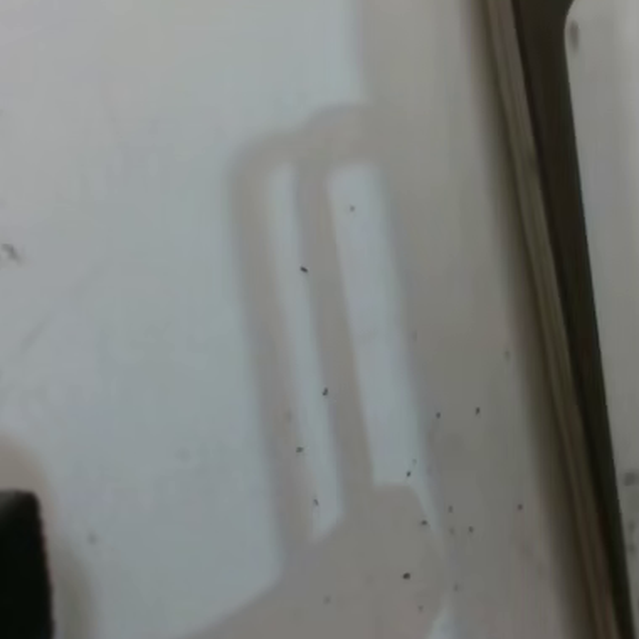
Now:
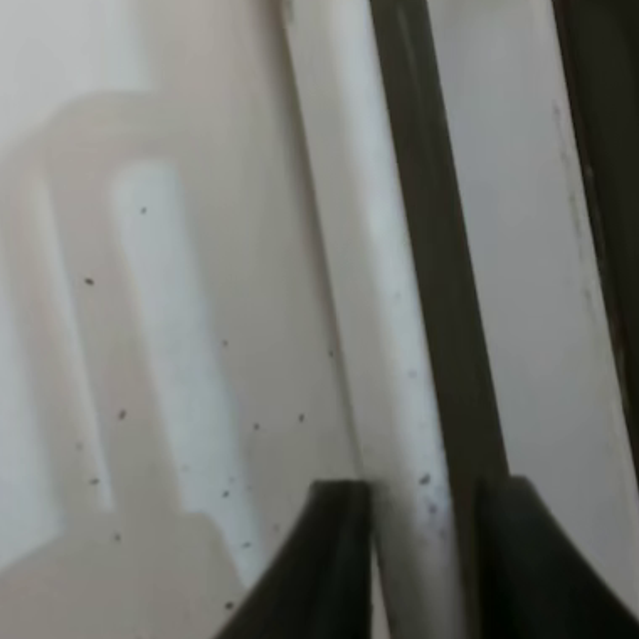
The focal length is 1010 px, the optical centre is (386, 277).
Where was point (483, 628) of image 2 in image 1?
on the gripper
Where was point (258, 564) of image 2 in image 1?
[415, 542]
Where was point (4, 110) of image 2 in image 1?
[223, 114]
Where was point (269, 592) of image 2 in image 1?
on the gripper
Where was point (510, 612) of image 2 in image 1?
on the gripper
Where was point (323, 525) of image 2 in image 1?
on the gripper
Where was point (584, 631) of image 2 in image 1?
on the gripper
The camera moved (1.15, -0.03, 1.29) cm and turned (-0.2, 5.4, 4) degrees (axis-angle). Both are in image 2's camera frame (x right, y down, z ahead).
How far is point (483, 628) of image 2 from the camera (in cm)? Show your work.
Same point in image 1: it moves with the camera, so can't triangulate
Depth ≈ 10.8 cm
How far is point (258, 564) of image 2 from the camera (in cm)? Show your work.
Same point in image 1: (415, 542)
Lens distortion: small
With the camera's turn undone = (415, 542) rotated by (0.2, -5.4, -4) degrees = (338, 539)
Parallax in x = 338 − 258 = 80 px
Pixels from centre = 338 − 386 = -48 px
Depth = (focal length × move right − pixels from centre × move ahead) ÷ parallax = (1010 × 1.15 − (-48) × 1.29) ÷ 80 = (1161.5 − (-61.92)) ÷ 80 = 1223.42 ÷ 80 = 15.3 cm
